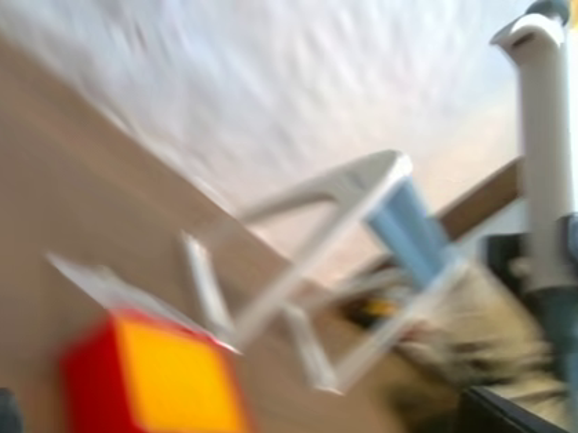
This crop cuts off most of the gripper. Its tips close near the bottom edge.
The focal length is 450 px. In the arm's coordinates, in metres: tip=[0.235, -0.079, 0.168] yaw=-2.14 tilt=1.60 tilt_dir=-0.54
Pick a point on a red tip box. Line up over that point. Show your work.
Red tip box: at (157, 392)
Where the gripper would land: below the image
Offset right in the image ≈ 0.063 m
Offset up in the image ≈ 0.143 m
Image right, in the arm's axes = (cos(yaw), sin(yaw)) = (cos(-2.14), sin(-2.14)) = (-0.539, -0.842)
Image up, in the arm's axes = (-sin(yaw), cos(yaw)) = (0.842, -0.539)
Move = offset right · image right + offset up · image up = 0.063 · (-0.539, -0.842) + 0.143 · (0.842, -0.539) = (0.086, -0.130) m
Goal = tip + move = (0.235, -0.079) + (0.086, -0.130) = (0.321, -0.209) m
Distance to move = √(0.086² + (-0.130)²) = 0.156 m
Lined up already (within 0.02 m)? 0.156 ≥ 0.02, so no
